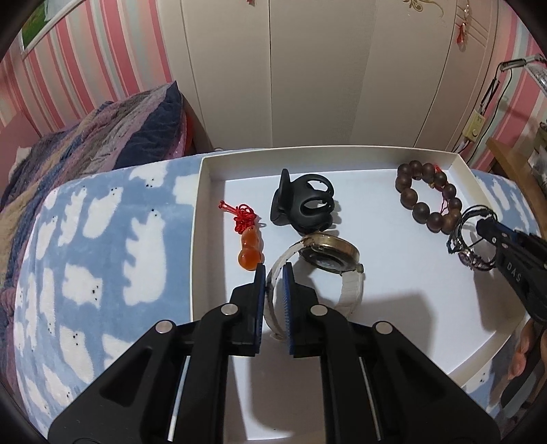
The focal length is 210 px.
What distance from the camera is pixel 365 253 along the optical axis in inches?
6.52

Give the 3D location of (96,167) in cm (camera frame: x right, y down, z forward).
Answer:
(-65.5, -19.2, 56.0)

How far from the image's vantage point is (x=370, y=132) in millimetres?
930

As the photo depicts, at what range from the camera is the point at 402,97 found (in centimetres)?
73.1

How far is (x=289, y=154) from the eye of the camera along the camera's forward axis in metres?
0.188

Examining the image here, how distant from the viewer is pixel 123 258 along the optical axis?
0.159m

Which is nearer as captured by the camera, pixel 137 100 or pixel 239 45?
pixel 239 45

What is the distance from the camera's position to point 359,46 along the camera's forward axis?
56.8 centimetres

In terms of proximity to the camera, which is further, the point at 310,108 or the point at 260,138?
the point at 260,138

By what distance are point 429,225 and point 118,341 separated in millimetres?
309

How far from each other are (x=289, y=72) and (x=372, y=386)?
908 millimetres

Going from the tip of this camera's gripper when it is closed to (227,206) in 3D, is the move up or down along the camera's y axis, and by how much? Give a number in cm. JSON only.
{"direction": "up", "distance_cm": 4.5}

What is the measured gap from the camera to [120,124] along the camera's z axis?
0.699 metres

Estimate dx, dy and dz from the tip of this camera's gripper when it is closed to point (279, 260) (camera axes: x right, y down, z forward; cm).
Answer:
(0.4, -0.9, -0.1)

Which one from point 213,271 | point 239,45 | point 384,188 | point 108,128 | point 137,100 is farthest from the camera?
point 137,100

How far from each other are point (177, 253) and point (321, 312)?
13.5 centimetres

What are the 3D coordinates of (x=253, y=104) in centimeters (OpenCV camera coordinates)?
(-8.7, -49.4, 81.5)

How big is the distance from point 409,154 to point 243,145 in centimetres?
90.9

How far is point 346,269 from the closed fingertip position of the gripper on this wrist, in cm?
5.4

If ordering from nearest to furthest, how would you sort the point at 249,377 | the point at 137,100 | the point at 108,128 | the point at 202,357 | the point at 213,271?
1. the point at 202,357
2. the point at 249,377
3. the point at 213,271
4. the point at 108,128
5. the point at 137,100

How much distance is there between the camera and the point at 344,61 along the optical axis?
0.637 metres

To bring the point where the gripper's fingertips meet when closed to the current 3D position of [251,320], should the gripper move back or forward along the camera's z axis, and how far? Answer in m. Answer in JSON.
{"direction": "back", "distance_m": 0.056}

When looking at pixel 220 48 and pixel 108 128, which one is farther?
pixel 108 128

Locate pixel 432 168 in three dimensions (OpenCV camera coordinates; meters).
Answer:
(0.190, -0.061, 0.195)

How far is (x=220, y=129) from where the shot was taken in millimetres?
913

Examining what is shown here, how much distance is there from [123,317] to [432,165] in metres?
0.358

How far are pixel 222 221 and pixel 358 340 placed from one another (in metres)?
0.145
